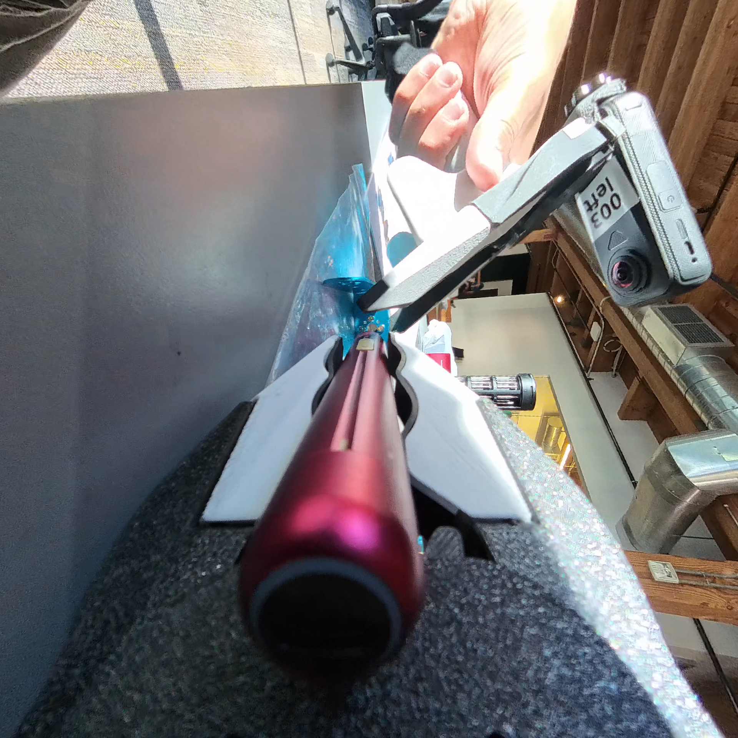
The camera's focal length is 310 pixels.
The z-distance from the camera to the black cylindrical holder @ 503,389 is 457 mm.
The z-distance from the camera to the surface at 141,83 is 868 mm.
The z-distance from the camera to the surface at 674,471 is 2403 mm.
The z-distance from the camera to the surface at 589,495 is 3882 mm.
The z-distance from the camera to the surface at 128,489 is 68 mm.
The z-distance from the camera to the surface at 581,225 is 4863 mm.
